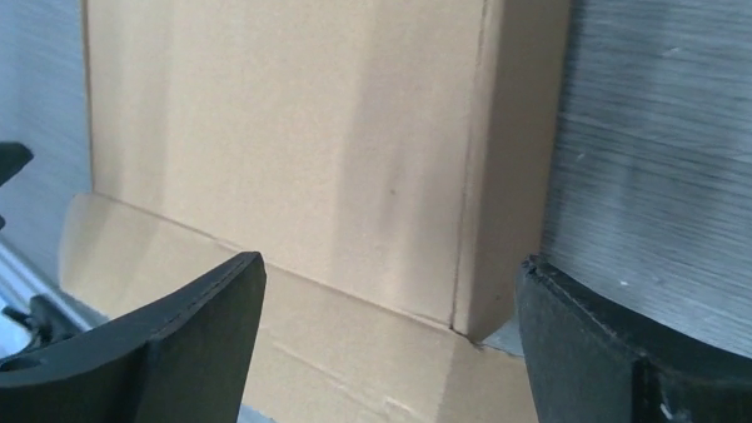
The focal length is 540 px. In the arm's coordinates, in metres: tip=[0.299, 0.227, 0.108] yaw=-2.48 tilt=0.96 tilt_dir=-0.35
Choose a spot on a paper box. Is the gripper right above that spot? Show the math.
Paper box: pixel (285, 80)
Spot straight below the gripper: (452, 245)
Gap right in the image ≈ -0.076 m
Gap up in the image ≈ 0.058 m
Image right, in the arm's axes = (cos(yaw), sin(yaw)) = (cos(-2.48), sin(-2.48)) = (-0.789, -0.614)
Image up, in the arm's axes = (-sin(yaw), cos(yaw)) = (0.614, -0.789)
Move = gap right × image right + gap up × image up = -0.076 × (-0.789, -0.614) + 0.058 × (0.614, -0.789) = (0.096, 0.001) m
New position = tip + move = (0.299, 0.227) + (0.096, 0.001) = (0.395, 0.228) m
Distance to move = √(0.096² + 0.001²) = 0.096 m
Lined up (within 0.02 m)? 0.096 ≥ 0.02, so no
